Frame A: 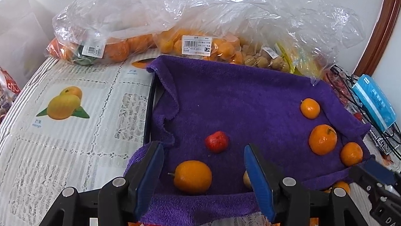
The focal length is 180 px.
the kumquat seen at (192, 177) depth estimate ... 5.6 inches
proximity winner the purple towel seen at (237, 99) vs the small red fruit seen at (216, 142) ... the small red fruit
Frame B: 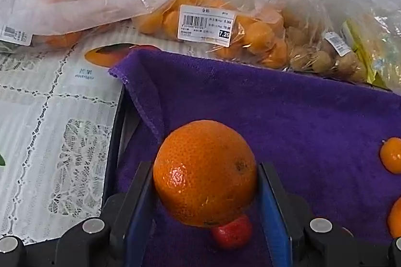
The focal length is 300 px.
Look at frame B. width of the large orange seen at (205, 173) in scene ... 1.5 inches
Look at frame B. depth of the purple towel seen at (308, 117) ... 10.6 inches
